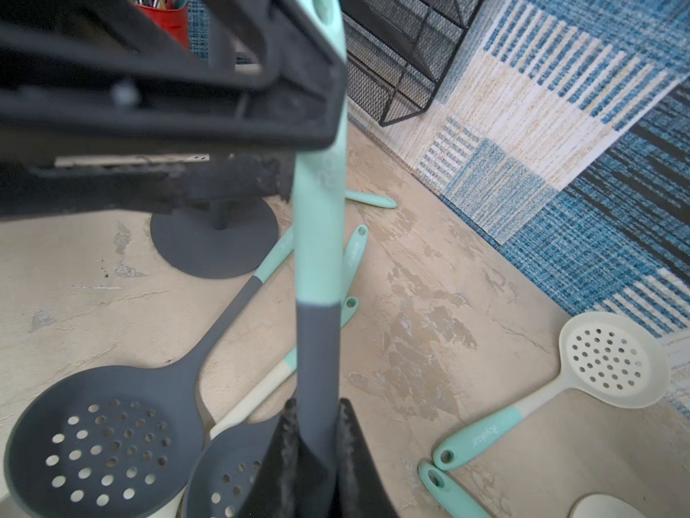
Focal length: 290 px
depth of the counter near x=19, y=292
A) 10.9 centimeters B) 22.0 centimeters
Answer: B) 22.0 centimeters
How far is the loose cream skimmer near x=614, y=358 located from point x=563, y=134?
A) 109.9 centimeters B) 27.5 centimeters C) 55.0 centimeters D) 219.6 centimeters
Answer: B) 27.5 centimeters
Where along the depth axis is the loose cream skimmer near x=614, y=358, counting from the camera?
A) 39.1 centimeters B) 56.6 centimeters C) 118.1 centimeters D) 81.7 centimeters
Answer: A) 39.1 centimeters
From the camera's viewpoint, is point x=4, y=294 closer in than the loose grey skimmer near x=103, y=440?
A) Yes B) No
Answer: B) No
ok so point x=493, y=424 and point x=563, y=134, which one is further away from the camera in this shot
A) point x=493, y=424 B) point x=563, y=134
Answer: B) point x=563, y=134
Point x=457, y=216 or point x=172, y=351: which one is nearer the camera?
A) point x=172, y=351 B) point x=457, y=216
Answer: A) point x=172, y=351
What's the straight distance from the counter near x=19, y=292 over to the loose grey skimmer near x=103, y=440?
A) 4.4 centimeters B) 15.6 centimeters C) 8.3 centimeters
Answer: B) 15.6 centimeters
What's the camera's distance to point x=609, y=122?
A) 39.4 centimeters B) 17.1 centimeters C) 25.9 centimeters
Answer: A) 39.4 centimeters
